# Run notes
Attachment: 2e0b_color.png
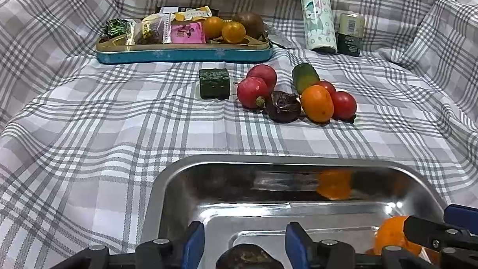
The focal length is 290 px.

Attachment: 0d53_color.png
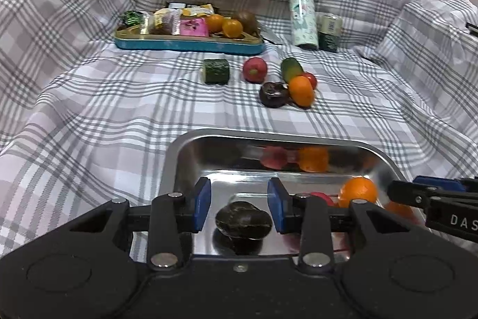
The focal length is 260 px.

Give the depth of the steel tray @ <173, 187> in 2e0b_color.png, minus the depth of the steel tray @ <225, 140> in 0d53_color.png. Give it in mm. -40 millimeters.
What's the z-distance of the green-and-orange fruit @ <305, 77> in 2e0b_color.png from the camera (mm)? About 379 millimeters.
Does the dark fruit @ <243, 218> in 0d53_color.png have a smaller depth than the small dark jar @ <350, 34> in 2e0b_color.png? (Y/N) Y.
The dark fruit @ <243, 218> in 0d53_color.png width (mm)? About 41 millimeters.
